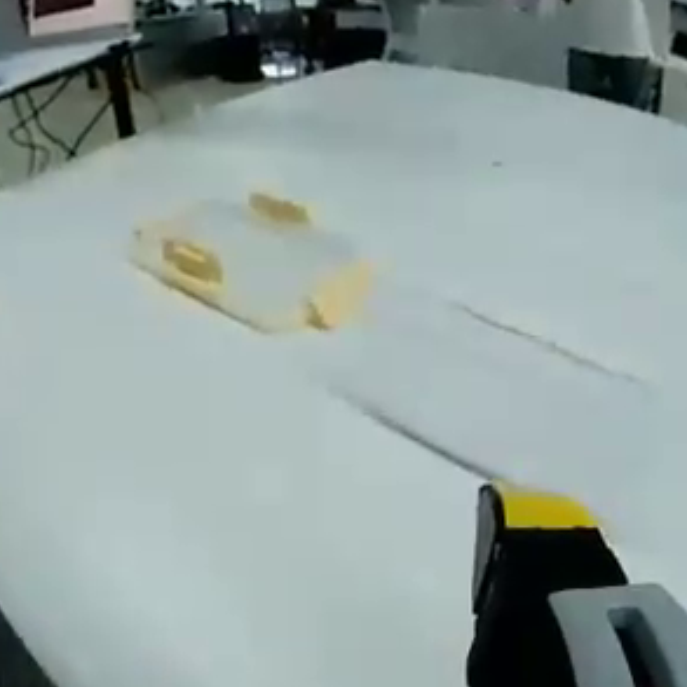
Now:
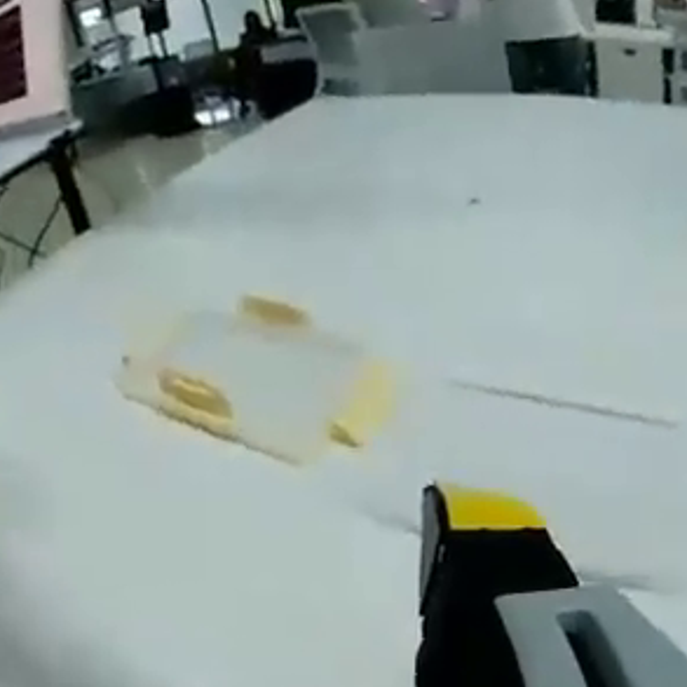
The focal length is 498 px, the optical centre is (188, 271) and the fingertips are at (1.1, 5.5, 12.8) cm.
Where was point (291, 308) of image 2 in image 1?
[295, 207]
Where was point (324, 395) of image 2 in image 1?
[309, 283]
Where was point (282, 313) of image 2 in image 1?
[287, 211]
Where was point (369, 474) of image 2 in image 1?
[336, 355]
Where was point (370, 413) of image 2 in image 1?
[346, 304]
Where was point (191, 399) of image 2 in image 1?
[187, 266]
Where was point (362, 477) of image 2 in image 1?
[329, 356]
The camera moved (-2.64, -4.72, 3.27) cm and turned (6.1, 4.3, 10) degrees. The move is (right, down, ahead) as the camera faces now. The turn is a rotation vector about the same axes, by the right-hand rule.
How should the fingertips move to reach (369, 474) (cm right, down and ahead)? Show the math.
Match in image 1: (336, 355)
Lens distortion: too large to triangulate
Estimated depth ~ 24.3 cm
Right of the camera ~ 9.9 cm
Down from the camera ~ 11.1 cm
Offset = (right, down, depth) - fingertips = (9.9, 11.1, 24.3) - (1.1, 5.5, 12.8) = (8.8, 5.6, 11.5) cm
If I closed now, would that point be between the fingertips? no
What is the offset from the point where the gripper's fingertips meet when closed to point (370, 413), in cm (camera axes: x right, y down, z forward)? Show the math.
Match in image 1: (346, 304)
Lens distortion: too large to triangulate
Estimated depth ~ 28.1 cm
Right of the camera ~ 11.1 cm
Down from the camera ~ 8.7 cm
Offset = (right, down, depth) - fingertips = (11.1, 8.7, 28.1) - (1.1, 5.5, 12.8) = (10.0, 3.2, 15.3) cm
If I closed now, would that point be between the fingertips? no
